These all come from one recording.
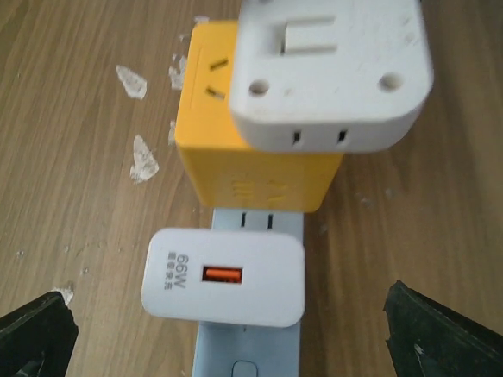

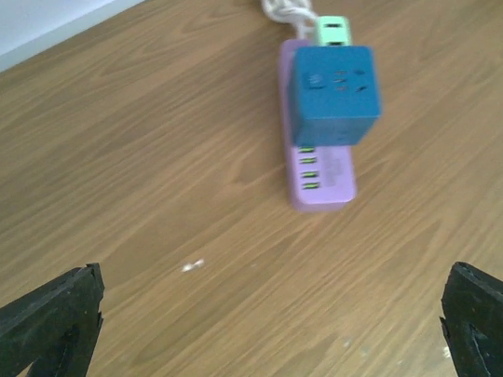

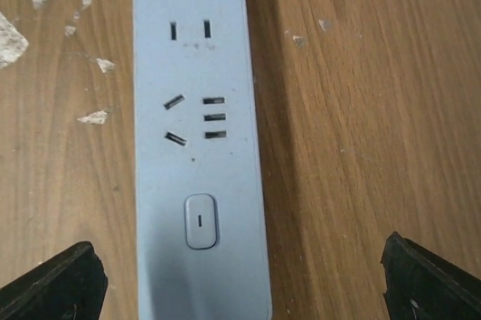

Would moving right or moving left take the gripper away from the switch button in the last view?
Right
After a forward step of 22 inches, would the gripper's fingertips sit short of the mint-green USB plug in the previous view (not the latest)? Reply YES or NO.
NO
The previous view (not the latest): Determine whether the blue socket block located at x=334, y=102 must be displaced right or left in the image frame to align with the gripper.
Left
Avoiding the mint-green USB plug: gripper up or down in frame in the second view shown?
Down
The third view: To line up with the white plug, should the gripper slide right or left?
Left
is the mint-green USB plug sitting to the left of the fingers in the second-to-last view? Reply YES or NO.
NO
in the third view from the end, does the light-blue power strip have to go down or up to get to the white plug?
Up
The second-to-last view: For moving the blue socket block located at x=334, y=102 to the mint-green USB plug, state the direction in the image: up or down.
Up
